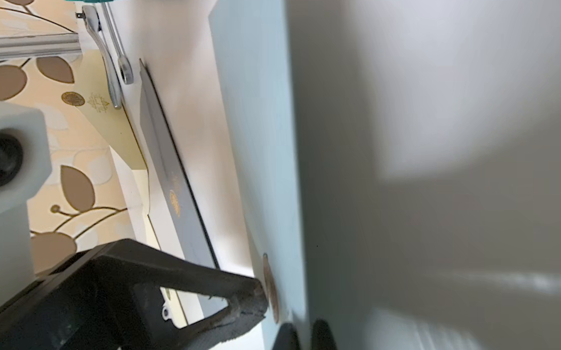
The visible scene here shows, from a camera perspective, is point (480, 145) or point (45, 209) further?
point (45, 209)

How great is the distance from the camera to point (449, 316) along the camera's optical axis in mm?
87

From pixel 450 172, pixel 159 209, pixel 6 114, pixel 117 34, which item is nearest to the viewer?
pixel 450 172

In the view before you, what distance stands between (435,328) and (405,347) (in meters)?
0.017

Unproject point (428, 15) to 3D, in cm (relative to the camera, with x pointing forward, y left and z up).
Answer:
(6.1, -2.8, 2.8)

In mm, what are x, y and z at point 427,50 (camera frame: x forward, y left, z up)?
(64, -30, 23)

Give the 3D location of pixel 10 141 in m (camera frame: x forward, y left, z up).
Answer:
(0.138, 0.105, 0.013)

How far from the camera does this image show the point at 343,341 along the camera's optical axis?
135 millimetres

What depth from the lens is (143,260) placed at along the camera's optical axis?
0.179 meters

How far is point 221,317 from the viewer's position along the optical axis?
0.538 feet

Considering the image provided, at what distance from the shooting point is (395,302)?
103mm

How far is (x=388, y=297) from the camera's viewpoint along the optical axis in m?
0.105

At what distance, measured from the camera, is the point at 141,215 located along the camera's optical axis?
611 mm

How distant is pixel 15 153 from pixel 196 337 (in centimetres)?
10.7

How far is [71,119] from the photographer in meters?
0.844

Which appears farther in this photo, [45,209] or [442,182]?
[45,209]

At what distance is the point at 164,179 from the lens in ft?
1.130

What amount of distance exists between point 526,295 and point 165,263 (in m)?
0.156

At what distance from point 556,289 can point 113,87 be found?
0.484 meters

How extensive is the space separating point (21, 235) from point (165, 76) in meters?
0.136

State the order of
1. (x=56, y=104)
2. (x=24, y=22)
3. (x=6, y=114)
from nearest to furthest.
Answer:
(x=6, y=114)
(x=24, y=22)
(x=56, y=104)

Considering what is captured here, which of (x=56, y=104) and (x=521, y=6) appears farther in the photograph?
(x=56, y=104)

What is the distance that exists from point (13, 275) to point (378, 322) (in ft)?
0.508
